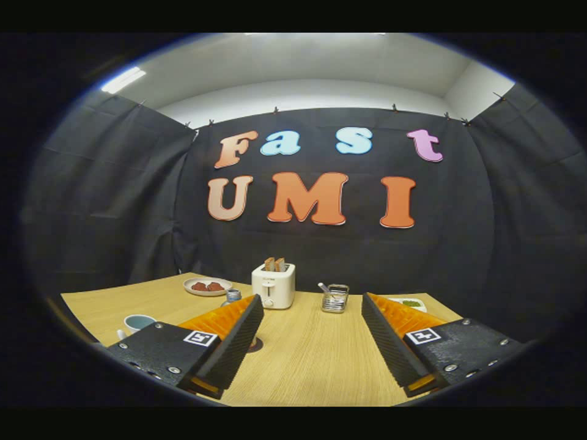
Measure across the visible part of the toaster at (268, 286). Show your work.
Physical size ≈ 14.1 cm
Opposite edges: (252, 286), (295, 286)
Size in the image = 295 − 252 = 43 px
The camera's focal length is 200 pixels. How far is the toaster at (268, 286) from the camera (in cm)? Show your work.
Depth = focal length × physical size ÷ size in the image = 200 × 14.1 ÷ 43 = 65.6 cm
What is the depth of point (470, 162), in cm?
74.2
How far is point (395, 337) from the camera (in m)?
0.08
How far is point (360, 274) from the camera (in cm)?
86.1
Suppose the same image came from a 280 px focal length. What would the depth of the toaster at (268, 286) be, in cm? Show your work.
Depth = focal length × physical size ÷ size in the image = 280 × 14.1 ÷ 43 = 91.8 cm
